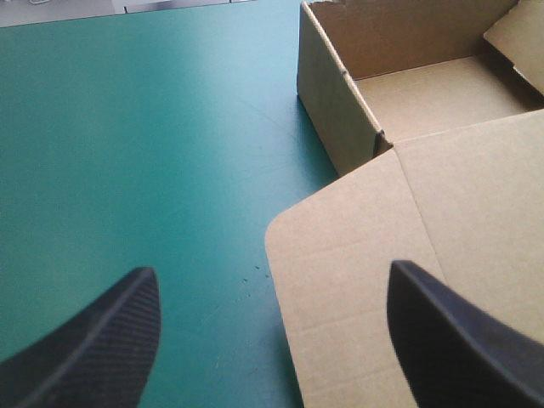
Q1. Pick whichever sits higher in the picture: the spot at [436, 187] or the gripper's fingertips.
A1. The spot at [436, 187].

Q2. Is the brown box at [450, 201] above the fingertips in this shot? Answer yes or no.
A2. Yes.

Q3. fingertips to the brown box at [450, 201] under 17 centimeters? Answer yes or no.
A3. Yes.

